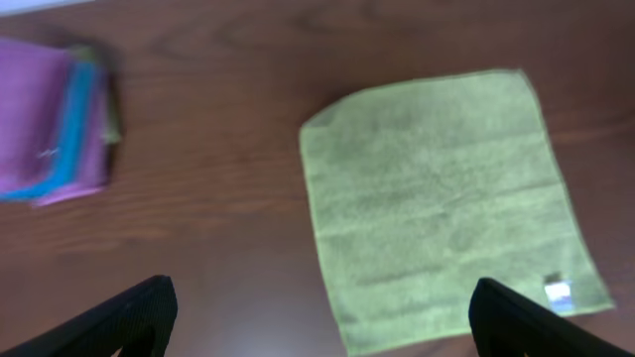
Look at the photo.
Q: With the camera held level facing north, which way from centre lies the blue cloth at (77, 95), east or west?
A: west
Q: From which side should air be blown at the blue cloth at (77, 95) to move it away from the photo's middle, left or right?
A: right
